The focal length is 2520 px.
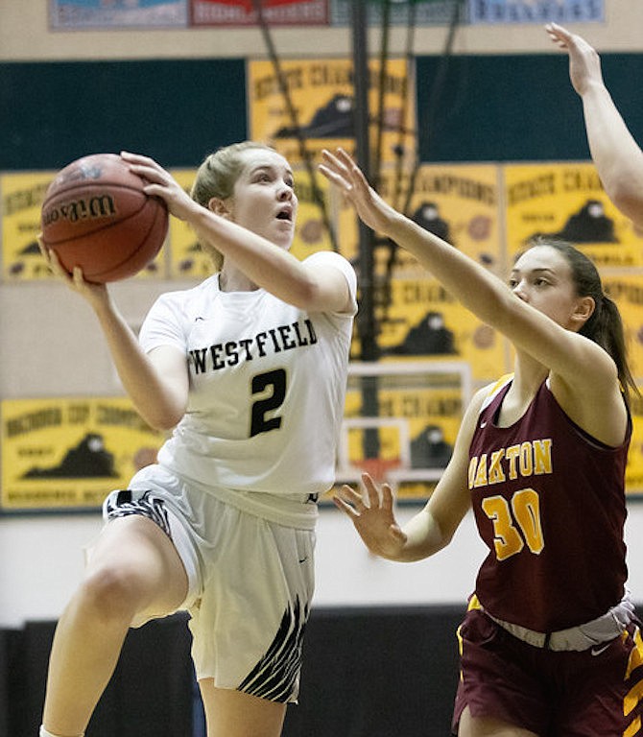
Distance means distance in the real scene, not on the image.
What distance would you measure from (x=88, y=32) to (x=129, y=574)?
828 centimetres

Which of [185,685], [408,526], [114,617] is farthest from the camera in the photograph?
[185,685]

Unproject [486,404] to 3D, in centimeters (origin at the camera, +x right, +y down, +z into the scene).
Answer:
(45, 10, 689)

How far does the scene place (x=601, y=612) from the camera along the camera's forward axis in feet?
20.6

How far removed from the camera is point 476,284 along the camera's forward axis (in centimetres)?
581

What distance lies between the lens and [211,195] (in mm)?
7117

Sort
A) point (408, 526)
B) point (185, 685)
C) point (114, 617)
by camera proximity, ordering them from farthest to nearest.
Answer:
1. point (185, 685)
2. point (408, 526)
3. point (114, 617)

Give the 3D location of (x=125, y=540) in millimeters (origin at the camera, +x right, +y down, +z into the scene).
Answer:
(-469, 411, 6027)

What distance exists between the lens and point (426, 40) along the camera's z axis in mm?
13758

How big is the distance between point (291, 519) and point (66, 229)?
1.15m

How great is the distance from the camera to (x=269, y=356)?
6672mm

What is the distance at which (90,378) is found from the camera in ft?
44.0

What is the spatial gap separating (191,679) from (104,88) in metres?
3.34

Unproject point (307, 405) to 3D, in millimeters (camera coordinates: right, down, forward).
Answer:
(-37, 98, 6707)

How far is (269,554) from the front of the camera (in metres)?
6.64

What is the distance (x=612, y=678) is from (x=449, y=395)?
7.19 meters

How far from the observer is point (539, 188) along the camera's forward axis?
539 inches

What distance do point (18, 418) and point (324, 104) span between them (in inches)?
93.7

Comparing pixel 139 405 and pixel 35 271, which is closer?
pixel 139 405

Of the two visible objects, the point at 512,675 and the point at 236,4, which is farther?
the point at 236,4

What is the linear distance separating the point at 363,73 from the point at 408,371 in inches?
64.1

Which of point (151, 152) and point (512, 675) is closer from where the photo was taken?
point (512, 675)

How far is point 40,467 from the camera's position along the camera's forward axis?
1335 centimetres
